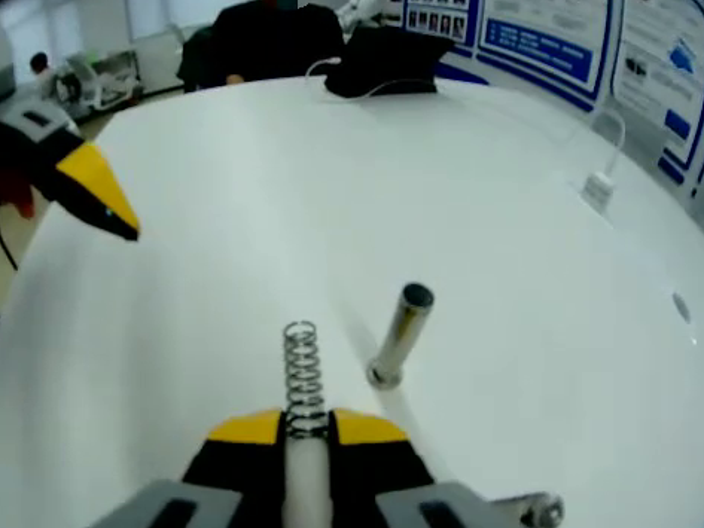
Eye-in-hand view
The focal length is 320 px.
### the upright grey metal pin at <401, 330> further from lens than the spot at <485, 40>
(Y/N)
N

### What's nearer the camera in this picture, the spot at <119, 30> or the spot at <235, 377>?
spot at <235, 377>

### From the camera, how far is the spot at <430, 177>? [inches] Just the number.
10.7

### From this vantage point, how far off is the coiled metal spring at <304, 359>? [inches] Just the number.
5.2

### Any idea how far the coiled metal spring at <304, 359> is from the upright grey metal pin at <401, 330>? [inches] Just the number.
2.0

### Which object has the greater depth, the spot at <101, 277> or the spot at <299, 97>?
spot at <299, 97>

